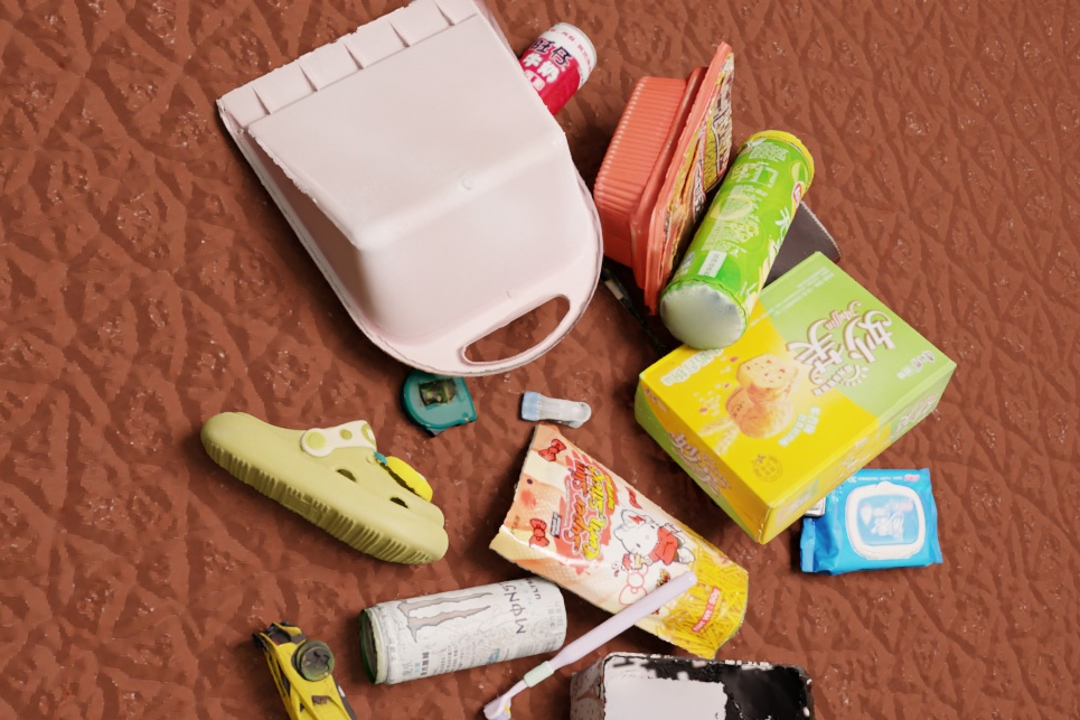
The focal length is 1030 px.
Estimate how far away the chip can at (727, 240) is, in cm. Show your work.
Edge pixels: (792, 134), (686, 344)
True size parallel to the image plane ≈ 19.6 cm
Apparent size = √((792 - 686)² + (344 - 134)²) = 235 px
Distance = focal length × true size / apparent size = 1030 × 19.6 / 235 = 85.9 cm
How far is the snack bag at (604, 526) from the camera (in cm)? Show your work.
Edge pixels: (514, 487), (747, 606)
True size parallel to the image plane ≈ 20.6 cm
Apparent size = √((747 - 514)² + (606 - 487)²) = 262 px
Distance = focal length × true size / apparent size = 1030 × 20.6 / 262 = 81.0 cm
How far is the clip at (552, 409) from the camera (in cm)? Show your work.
Edge pixels: (520, 404), (591, 416)
True size parallel to the image plane ≈ 5.9 cm
Apparent size = √((591 - 520)² + (416 - 404)²) = 72 px
Distance = focal length × true size / apparent size = 1030 × 5.9 / 72 = 84.4 cm
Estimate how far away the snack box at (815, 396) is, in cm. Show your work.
Edge pixels: (687, 473), (892, 311)
True size parallel to the image plane ≈ 21.5 cm
Apparent size = √((892 - 687)² + (473 - 311)²) = 261 px
Distance = focal length × true size / apparent size = 1030 × 21.5 / 261 = 84.8 cm
